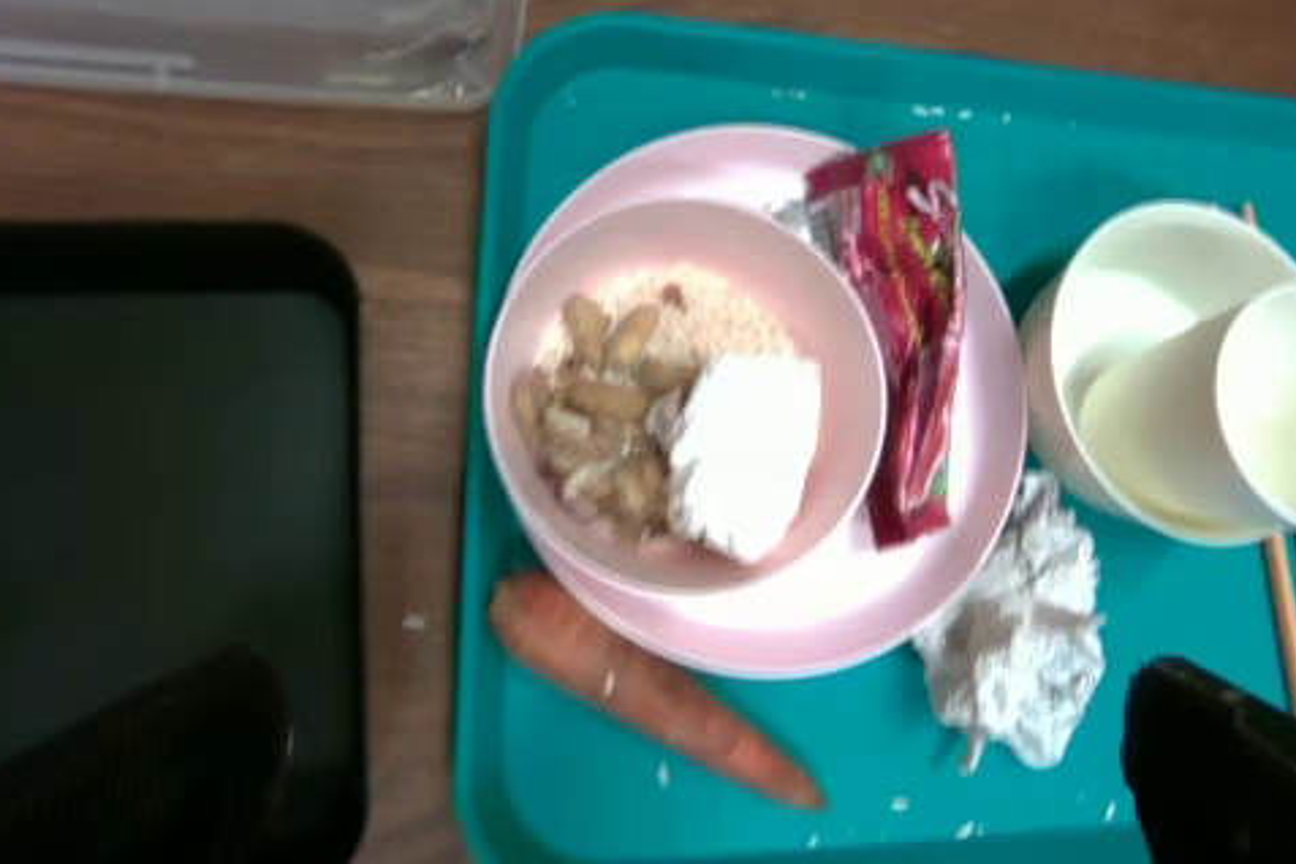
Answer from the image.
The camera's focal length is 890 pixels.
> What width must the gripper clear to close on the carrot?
The true width of the carrot is 0.9 inches.
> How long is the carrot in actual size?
The estimated length of the carrot is 4.6 inches.
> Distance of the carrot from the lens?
From the lens, the carrot is about 10.2 inches away.
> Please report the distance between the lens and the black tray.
From the lens, the black tray is about 10.5 inches away.
